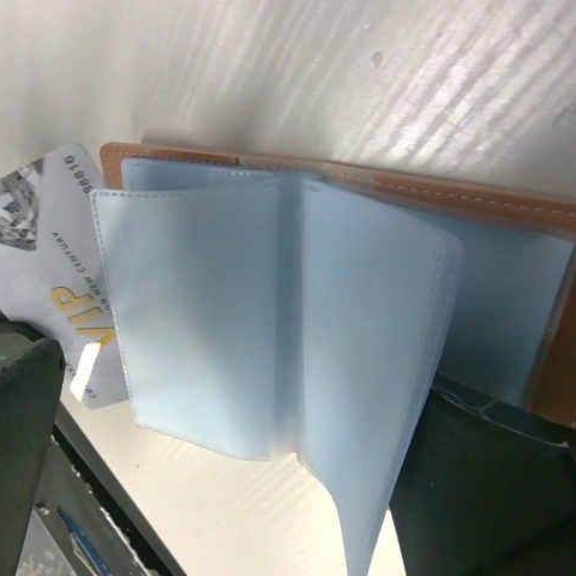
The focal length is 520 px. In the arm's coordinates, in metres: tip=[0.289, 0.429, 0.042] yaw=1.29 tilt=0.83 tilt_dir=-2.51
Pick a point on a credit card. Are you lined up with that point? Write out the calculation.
Credit card: pixel (31, 227)
Where the gripper would land if lowered vertically: (207, 348)
Error right in the picture ≈ -0.045 m
Error up in the picture ≈ 0.033 m
Picture right, in the arm's axes = (cos(yaw), sin(yaw)) = (cos(1.29), sin(1.29)) = (0.277, 0.961)
Picture up, in the arm's axes = (-sin(yaw), cos(yaw)) = (-0.961, 0.277)
Move = error right * picture right + error up * picture up = -0.045 * (0.277, 0.961) + 0.033 * (-0.961, 0.277) = (-0.044, -0.034) m
Goal = tip + move = (0.289, 0.429) + (-0.044, -0.034) = (0.245, 0.395) m
Distance to move = sqrt((-0.044)^2 + (-0.034)^2) = 0.056 m
Lined up (within 0.02 m)? 0.056 >= 0.02, so no
